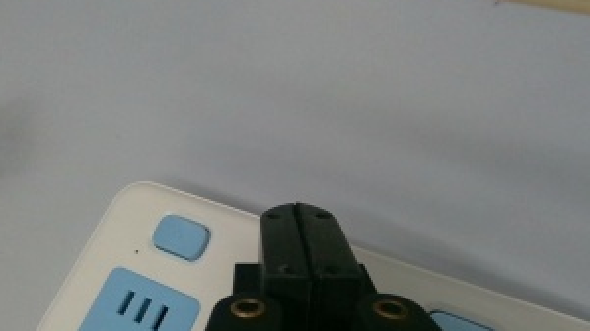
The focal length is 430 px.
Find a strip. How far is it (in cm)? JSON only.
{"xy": [117, 229], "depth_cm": 14.4}
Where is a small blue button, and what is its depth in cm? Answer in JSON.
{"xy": [182, 237], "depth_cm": 13.7}
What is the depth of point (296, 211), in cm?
10.2
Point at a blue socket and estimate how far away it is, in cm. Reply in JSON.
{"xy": [129, 320], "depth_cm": 12.9}
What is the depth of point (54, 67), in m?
0.23
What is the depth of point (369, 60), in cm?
18.8
